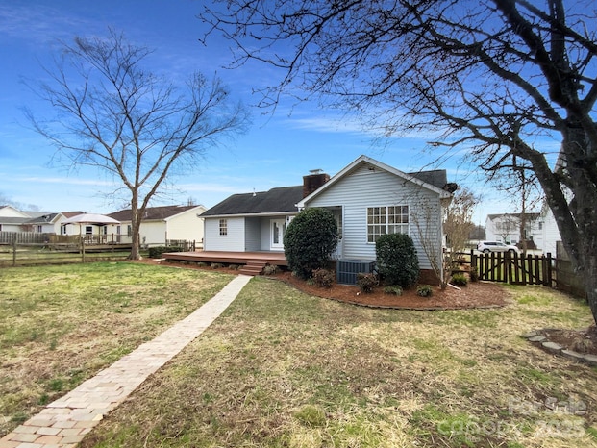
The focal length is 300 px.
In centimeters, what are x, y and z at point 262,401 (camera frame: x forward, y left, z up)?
(337, 40, -200)

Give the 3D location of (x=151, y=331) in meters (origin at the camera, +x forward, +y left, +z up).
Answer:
(5.87, 2.89, -2.11)

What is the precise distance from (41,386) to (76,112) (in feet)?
69.9

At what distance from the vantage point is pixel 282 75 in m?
3.09

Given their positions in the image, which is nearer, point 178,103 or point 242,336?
point 242,336

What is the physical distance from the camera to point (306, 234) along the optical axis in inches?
441

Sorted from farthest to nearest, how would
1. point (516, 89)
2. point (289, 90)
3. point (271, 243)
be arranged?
point (271, 243) > point (516, 89) > point (289, 90)

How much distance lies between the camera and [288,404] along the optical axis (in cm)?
331

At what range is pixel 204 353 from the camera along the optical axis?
15.7 ft

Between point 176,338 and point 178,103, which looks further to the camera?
point 178,103

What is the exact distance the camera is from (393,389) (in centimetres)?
366

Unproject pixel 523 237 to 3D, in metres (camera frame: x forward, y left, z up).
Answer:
(18.88, -14.34, -0.89)

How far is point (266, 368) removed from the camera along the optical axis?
421cm

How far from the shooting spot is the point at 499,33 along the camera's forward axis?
121 inches

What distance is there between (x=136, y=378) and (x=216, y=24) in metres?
4.21

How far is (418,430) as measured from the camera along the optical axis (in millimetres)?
2869

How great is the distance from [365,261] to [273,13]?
912cm

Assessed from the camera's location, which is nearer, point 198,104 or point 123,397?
point 123,397

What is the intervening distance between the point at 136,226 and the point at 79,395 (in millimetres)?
19031

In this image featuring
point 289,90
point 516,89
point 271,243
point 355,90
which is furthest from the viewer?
point 271,243

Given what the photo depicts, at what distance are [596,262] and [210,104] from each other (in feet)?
71.8

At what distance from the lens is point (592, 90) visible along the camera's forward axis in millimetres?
4238

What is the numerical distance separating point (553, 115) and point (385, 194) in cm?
717
